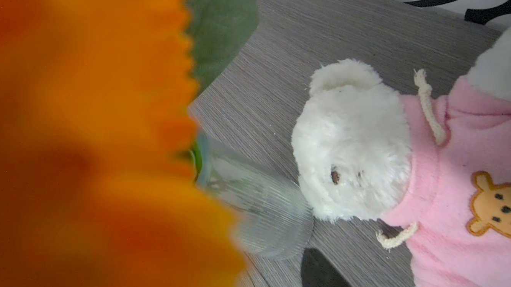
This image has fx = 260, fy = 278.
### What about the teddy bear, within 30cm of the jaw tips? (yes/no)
Yes

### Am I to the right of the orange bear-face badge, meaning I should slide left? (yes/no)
No

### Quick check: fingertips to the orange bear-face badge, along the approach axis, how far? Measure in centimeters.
5.3cm or so.

